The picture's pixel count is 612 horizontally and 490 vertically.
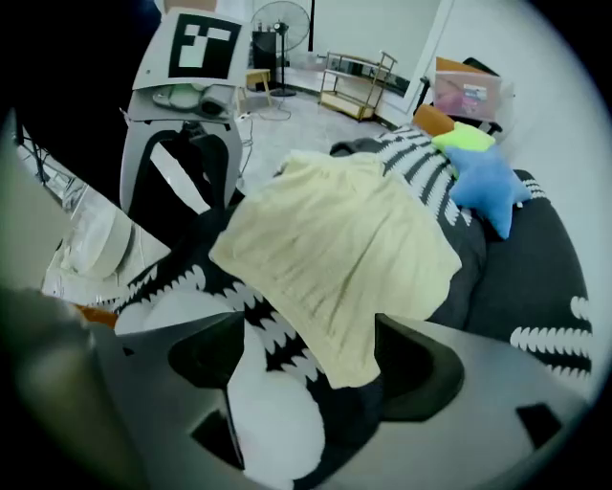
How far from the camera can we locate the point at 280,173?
311mm

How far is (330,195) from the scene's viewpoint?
0.923 feet

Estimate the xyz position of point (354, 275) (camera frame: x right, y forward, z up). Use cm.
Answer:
(7.6, 21.9, -4.8)

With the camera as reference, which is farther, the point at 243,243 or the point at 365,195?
the point at 365,195

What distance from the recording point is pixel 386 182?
307 mm

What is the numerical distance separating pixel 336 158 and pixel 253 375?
1.427 ft

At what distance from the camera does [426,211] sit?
0.990 ft

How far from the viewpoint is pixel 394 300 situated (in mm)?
206

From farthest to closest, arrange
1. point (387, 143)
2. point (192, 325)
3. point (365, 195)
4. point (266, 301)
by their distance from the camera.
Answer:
point (387, 143), point (365, 195), point (266, 301), point (192, 325)

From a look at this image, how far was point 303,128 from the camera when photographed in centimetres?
114.0

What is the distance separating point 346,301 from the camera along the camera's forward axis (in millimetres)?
202

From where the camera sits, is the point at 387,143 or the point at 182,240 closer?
the point at 182,240

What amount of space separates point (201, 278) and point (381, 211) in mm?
349

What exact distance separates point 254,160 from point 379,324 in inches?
45.09

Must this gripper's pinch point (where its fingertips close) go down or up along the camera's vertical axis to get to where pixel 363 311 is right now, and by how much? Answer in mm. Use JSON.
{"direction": "down", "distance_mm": 47}

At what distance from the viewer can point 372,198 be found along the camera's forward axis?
0.28 metres

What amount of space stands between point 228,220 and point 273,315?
0.19m

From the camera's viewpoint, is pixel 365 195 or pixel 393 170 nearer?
pixel 365 195

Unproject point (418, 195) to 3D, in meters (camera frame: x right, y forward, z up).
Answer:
(0.299, 0.320, 0.130)

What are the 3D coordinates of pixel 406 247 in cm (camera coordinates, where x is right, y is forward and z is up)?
(19.0, 24.2, -0.5)

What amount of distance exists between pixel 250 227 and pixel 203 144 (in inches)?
5.65

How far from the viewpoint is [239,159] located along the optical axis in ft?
0.54

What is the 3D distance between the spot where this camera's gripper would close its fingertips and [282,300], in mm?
98

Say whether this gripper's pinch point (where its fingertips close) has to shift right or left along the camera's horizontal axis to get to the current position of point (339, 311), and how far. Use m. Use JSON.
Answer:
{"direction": "right", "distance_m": 0.056}

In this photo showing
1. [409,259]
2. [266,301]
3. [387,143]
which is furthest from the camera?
[387,143]

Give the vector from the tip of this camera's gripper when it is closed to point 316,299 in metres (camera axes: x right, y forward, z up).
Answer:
(0.023, 0.095, -0.026)

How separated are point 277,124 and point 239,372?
1662 millimetres
